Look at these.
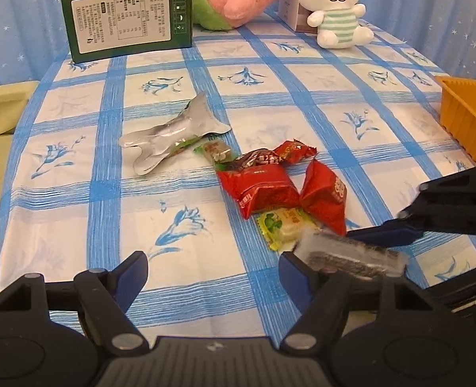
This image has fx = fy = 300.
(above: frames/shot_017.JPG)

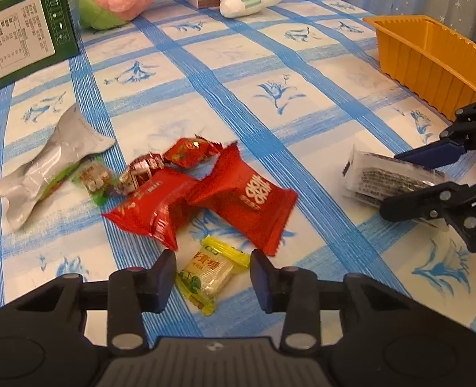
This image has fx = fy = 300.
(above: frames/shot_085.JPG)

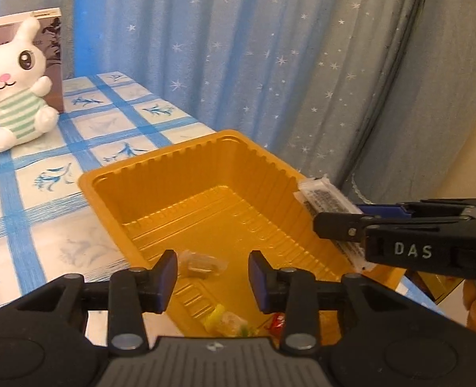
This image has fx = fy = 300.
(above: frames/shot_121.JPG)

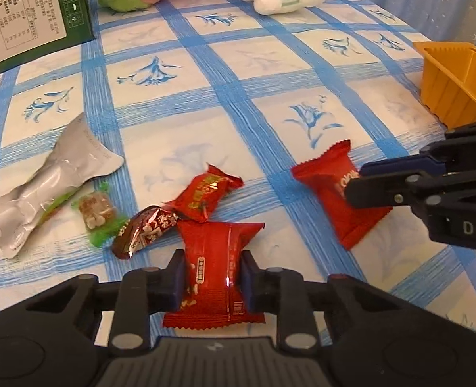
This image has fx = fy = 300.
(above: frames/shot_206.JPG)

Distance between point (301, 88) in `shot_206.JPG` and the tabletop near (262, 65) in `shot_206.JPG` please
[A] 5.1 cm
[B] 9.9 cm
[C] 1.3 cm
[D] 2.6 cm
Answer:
[A]
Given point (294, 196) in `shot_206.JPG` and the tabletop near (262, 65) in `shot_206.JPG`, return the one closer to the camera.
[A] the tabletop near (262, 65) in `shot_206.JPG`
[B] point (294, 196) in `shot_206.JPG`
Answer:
[B]
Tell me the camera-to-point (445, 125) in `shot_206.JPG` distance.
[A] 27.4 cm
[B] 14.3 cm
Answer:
[A]
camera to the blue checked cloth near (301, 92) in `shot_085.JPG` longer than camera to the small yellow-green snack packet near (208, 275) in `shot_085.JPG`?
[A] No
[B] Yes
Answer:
[B]
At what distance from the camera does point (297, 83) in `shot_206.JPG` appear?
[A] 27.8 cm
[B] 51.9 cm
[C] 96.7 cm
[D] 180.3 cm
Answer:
[A]
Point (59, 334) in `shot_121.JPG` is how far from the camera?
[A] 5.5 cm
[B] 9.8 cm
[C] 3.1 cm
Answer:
[A]
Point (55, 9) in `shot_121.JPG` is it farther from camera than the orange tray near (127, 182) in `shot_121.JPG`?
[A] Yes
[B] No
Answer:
[A]
